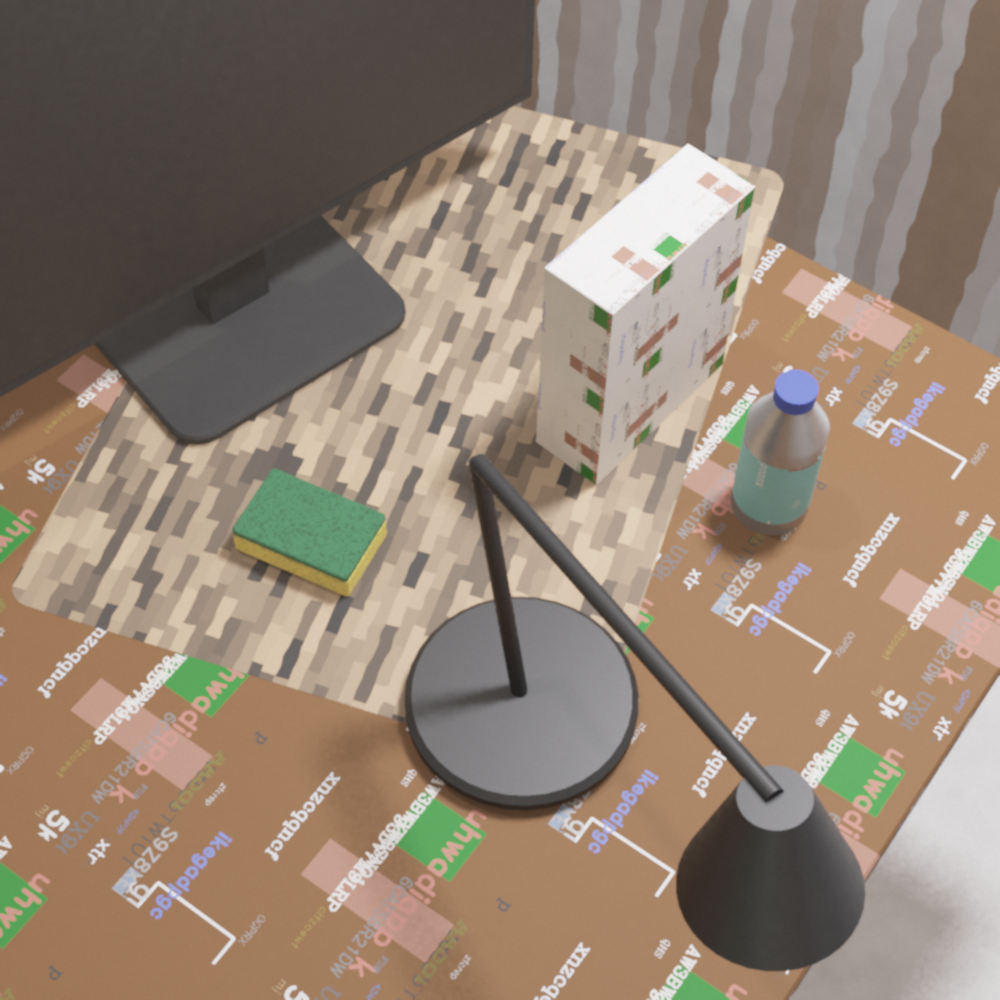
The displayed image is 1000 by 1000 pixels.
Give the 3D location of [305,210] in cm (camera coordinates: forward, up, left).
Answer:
(146.4, 22.6, 15.2)

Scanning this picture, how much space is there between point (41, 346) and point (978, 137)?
91.4 centimetres

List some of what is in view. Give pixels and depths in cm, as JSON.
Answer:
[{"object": "box", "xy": [640, 311], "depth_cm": 129.8}, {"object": "bottle", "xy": [780, 456], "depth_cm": 132.8}]

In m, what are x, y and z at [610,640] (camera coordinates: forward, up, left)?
(1.339, -0.100, -0.079)

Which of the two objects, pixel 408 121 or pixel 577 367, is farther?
pixel 408 121

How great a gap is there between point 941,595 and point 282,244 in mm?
602

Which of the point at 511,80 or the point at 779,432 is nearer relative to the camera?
the point at 779,432

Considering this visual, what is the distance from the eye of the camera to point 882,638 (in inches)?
53.70

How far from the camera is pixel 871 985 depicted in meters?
1.971

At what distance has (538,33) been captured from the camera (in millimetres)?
2053

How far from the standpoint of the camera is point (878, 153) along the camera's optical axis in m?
1.868

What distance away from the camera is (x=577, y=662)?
1.329 m

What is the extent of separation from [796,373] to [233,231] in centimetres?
43.9

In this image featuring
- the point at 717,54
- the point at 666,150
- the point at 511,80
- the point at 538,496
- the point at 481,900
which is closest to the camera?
the point at 481,900

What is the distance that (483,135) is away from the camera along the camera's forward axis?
5.371 feet

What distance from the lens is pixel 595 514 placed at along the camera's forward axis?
1.420 meters

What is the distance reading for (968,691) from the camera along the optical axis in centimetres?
134.1

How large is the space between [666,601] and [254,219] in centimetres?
42.6
